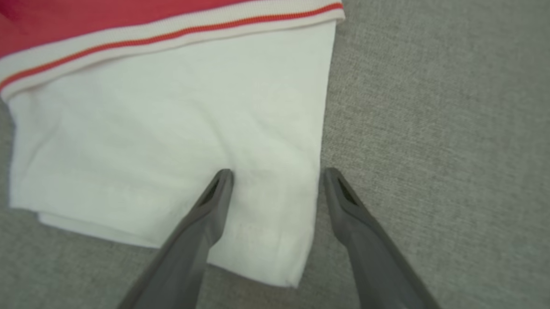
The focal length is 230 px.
If I'm looking through this camera, how far away is the point at <233, 16>? No need to be exact. Don't use digits.
eleven centimetres
I'd like the distance from the camera to the point at <187, 124>. No need to be exact. Don't use digits.
ten centimetres
Kindly provide the distance between the point at <187, 124> and the point at <506, 160>. No need to be exact. Don't use digits.
fifteen centimetres
How far off is the point at <233, 16> from the point at <490, 191>? No need to be exact. Don't use digits.
fourteen centimetres
How far does the point at <206, 18> lie from the point of view of this shot? No need to be exact. Don't use digits.
eleven centimetres
